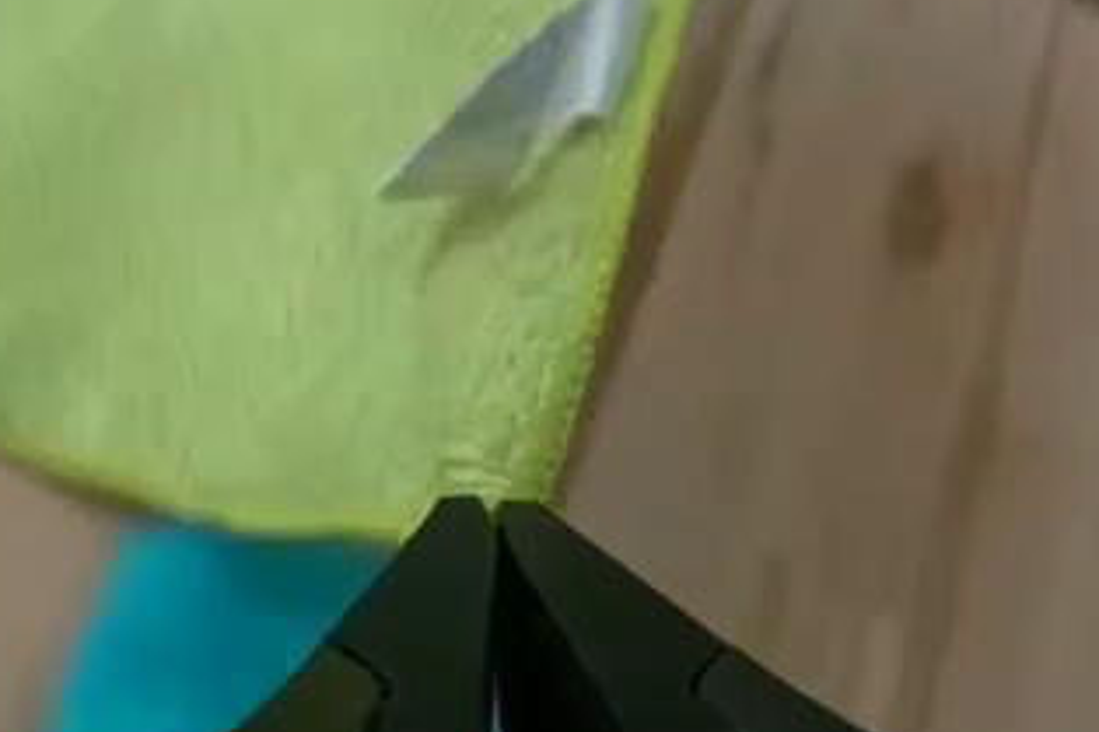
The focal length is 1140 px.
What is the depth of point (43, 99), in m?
0.250
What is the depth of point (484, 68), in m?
0.273
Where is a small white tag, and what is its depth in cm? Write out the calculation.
Pixel: (523, 89)
Edges: (494, 67), (563, 146)
Span in the image = √((563 − 494)² + (146 − 67)²) = 105 px
Actual span ≈ 2.5 cm
Distance from the camera = focal length × actual span / span in the image = 1140 × 2.5 / 105 = 27.1 cm
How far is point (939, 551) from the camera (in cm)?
27.5
